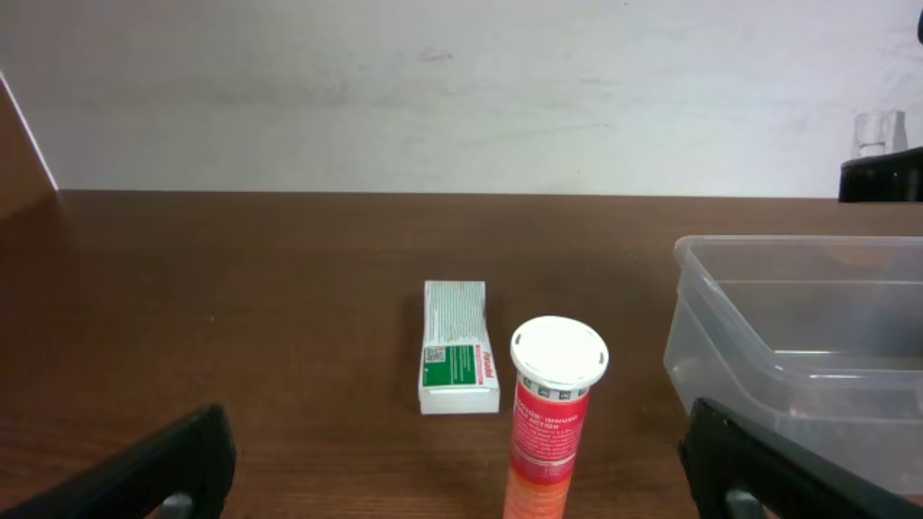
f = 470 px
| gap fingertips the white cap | 75mm |
